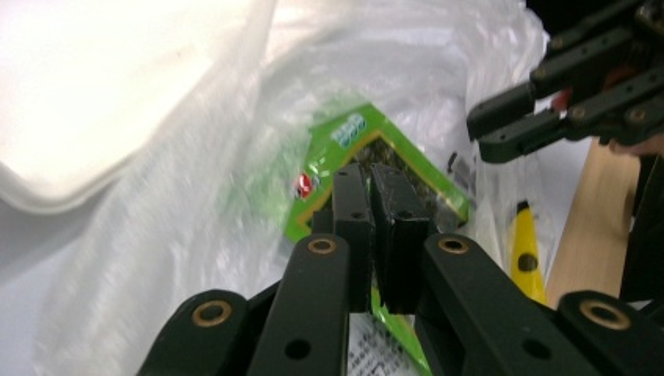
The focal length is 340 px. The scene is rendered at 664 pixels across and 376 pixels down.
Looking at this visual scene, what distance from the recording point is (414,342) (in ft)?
0.58

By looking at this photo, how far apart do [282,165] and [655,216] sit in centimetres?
43.2

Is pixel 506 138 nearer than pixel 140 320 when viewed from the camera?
No

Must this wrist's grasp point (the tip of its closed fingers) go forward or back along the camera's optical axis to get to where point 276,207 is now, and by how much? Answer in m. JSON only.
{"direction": "forward", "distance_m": 0.080}

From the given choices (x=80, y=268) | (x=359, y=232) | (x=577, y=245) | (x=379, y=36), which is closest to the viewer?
(x=359, y=232)

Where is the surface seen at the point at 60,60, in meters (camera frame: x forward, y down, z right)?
(0.174, -0.066, -0.140)

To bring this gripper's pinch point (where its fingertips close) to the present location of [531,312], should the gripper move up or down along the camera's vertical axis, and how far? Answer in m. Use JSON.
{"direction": "down", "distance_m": 0.017}

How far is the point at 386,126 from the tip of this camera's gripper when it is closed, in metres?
0.12

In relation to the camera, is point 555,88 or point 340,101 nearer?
point 555,88

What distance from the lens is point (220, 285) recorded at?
166 millimetres

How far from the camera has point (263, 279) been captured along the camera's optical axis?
17.6 cm

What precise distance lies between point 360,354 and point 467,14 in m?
0.34

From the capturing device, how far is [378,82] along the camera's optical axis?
0.26 meters

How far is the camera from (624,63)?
18.4 cm

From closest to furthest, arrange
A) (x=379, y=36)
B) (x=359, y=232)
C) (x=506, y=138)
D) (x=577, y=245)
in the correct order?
1. (x=359, y=232)
2. (x=506, y=138)
3. (x=379, y=36)
4. (x=577, y=245)

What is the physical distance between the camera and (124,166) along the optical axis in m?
0.17

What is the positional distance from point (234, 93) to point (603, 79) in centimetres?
21.5

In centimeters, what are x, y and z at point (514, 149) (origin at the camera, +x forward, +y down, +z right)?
(18.4, -2.1, 9.9)

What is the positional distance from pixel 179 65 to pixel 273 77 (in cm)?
5.6

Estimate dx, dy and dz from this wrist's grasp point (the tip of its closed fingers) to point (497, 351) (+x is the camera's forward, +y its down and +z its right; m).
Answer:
(-0.066, 0.020, 0.012)

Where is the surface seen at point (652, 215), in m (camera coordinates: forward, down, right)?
(0.379, 0.030, 0.360)

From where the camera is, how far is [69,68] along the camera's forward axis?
0.17 meters

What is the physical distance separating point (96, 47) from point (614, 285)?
46.2cm

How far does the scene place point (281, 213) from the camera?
0.610 ft

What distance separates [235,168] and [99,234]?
2.78 inches

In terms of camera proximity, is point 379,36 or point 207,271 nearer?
point 207,271

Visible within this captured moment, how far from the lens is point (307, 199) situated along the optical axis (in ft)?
0.59
